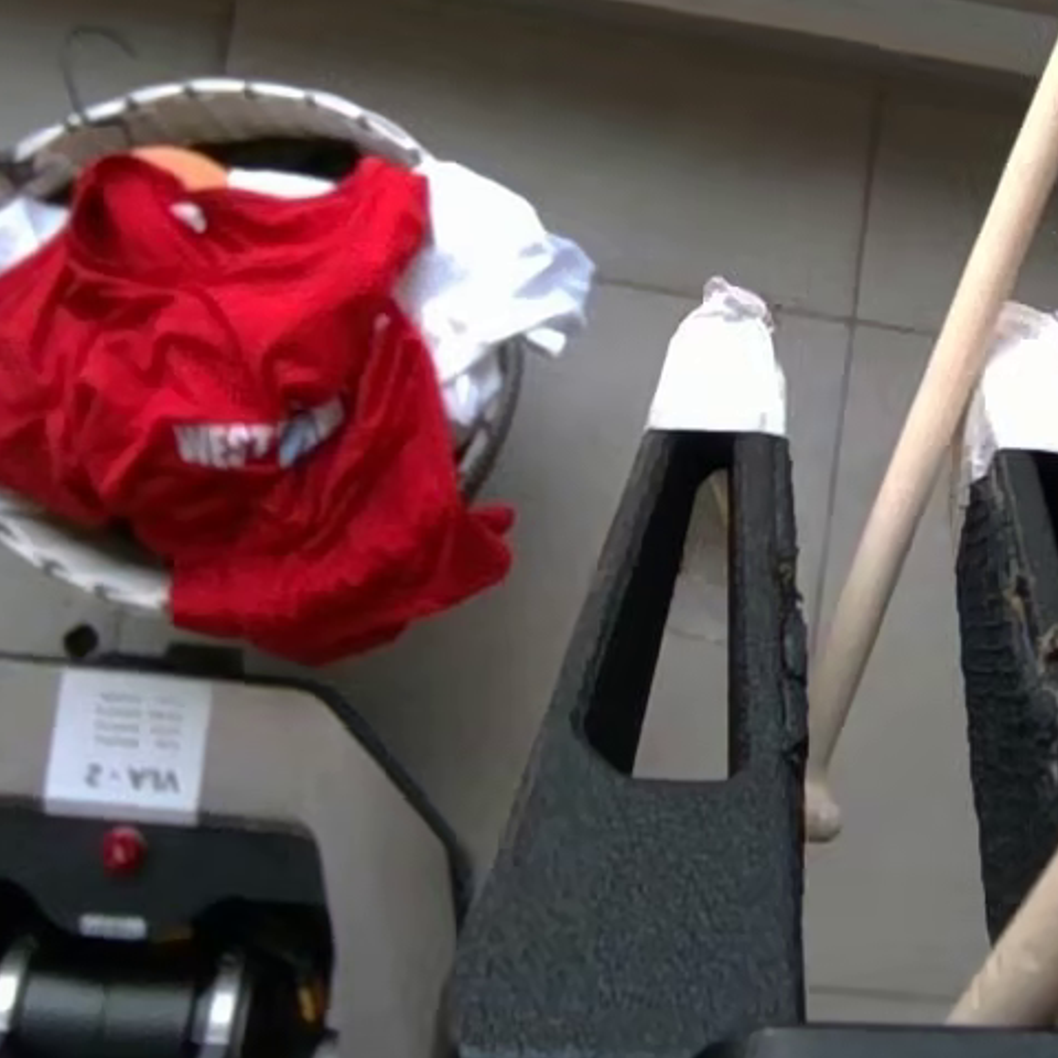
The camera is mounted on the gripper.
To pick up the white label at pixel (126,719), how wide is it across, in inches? Around 3.9 inches
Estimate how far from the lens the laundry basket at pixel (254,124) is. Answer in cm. Around 93.9 centimetres
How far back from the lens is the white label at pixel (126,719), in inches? Around 38.0 inches
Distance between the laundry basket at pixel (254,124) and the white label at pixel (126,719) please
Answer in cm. Around 40.9 centimetres
